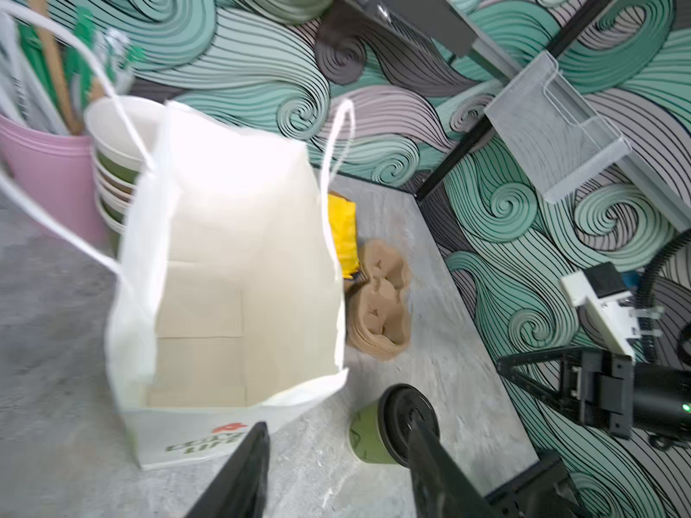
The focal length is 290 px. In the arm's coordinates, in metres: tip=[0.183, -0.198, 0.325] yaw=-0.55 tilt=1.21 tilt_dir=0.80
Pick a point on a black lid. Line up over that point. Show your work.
Black lid: at (404, 407)
Going straight down, the gripper lands at: (194, 489)
Gap right in the image ~ 0.209 m
Gap up in the image ~ 0.078 m
Image right, in the arm's axes = (cos(yaw), sin(yaw)) = (cos(-0.55), sin(-0.55)) = (0.853, -0.523)
Image up, in the arm's axes = (-sin(yaw), cos(yaw)) = (0.523, 0.853)
Move = gap right * image right + gap up * image up = 0.209 * (0.853, -0.523) + 0.078 * (0.523, 0.853) = (0.219, -0.043) m
Goal = tip + move = (0.183, -0.198) + (0.219, -0.043) = (0.402, -0.241) m
Distance to move = sqrt(0.219**2 + (-0.043)**2) = 0.223 m
Lined up to begin with (within 0.02 m)? 0.223 >= 0.02, so no
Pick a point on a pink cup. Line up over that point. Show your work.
Pink cup: at (50, 160)
Going straight down, the gripper lands at: (194, 489)
Gap right in the image ~ -0.223 m
Gap up in the image ~ 0.237 m
Image right, in the arm's axes = (cos(yaw), sin(yaw)) = (cos(-0.55), sin(-0.55)) = (0.853, -0.523)
Image up, in the arm's axes = (-sin(yaw), cos(yaw)) = (0.523, 0.853)
Move = gap right * image right + gap up * image up = -0.223 * (0.853, -0.523) + 0.237 * (0.523, 0.853) = (-0.066, 0.319) m
Goal = tip + move = (0.183, -0.198) + (-0.066, 0.319) = (0.117, 0.121) m
Distance to move = sqrt((-0.066)**2 + 0.319**2) = 0.326 m
Lined up to begin with (within 0.02 m)? 0.326 >= 0.02, so no
